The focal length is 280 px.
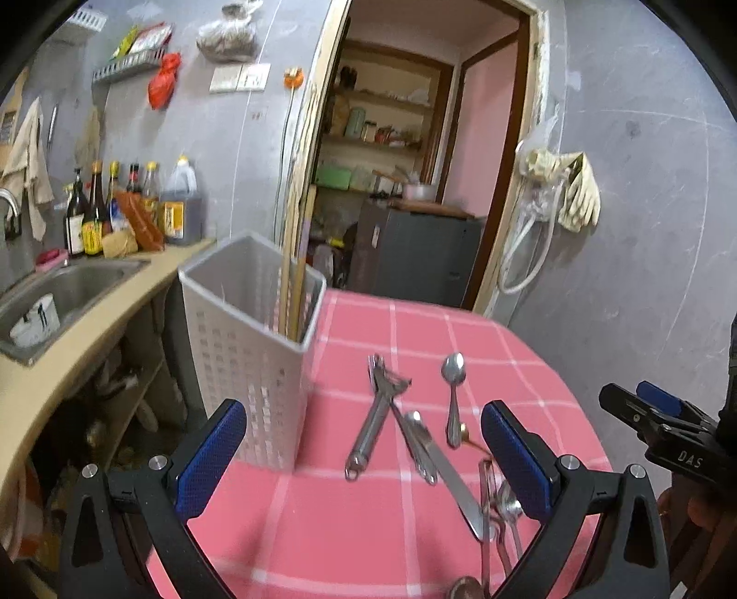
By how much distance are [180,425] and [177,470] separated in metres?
1.189

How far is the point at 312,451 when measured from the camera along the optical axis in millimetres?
238

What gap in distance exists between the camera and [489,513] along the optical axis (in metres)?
0.191

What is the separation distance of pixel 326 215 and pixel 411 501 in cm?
203.4

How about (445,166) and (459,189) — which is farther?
(445,166)

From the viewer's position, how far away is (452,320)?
49.9 cm

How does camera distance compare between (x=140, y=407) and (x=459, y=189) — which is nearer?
(x=140, y=407)

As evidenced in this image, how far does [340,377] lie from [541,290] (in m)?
0.832

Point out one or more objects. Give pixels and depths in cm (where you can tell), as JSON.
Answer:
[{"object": "doorway", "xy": [405, 184], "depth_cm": 143.9}, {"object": "steel sink", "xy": [60, 294]}, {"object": "pink checked tablecloth", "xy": [350, 529], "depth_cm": 17.1}, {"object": "knife", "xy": [448, 470], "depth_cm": 23.1}, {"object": "white perforated utensil holder", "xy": [251, 350], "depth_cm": 14.6}, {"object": "teaspoon", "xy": [453, 396], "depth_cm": 34.0}]

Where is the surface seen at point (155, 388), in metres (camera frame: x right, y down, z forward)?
(-0.767, 0.249, 0.812)

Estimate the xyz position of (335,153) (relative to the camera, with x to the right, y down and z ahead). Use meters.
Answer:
(-0.215, -1.221, 1.808)

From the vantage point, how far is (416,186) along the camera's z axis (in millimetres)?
1417

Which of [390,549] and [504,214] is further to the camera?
[504,214]

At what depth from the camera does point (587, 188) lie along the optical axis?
21.43 inches

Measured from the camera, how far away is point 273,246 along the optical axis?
232 millimetres

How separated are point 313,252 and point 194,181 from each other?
1.150m

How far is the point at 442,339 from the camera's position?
450 mm

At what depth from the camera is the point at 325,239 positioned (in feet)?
6.661
